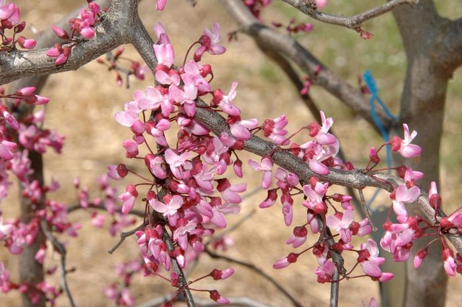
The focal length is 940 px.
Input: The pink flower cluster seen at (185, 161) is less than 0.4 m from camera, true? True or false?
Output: True
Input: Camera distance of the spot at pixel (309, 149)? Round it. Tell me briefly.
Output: Somewhere near 0.34 m.
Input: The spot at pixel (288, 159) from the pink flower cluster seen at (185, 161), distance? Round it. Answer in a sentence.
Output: I get 0.04 m.
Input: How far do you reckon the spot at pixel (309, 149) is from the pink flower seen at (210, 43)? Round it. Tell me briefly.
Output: About 0.05 m apart.
